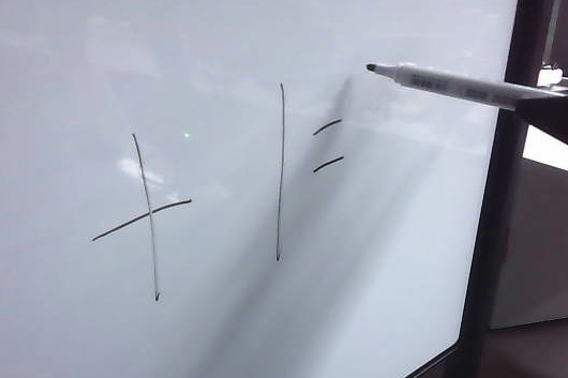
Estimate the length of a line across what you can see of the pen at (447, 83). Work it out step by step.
True size: about 11.1 cm
Opposite edges: (366, 68), (522, 98)
Apparent size = sqrt((522 - 366)^2 + (98 - 68)^2) = 159 px
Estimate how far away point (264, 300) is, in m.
0.38
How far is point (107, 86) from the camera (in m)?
0.25
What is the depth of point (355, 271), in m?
0.43
